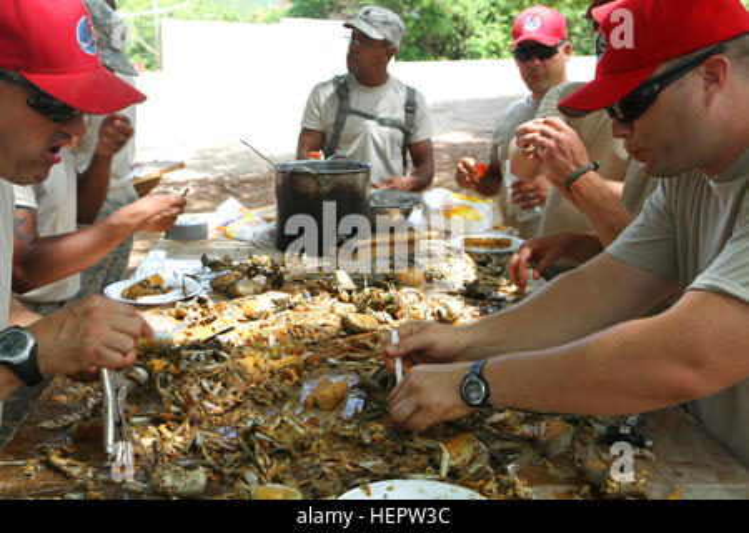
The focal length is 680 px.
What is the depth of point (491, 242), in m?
3.541
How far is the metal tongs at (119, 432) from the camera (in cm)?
161.4
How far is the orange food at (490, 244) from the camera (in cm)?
353.1
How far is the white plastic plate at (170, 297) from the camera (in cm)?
270.4
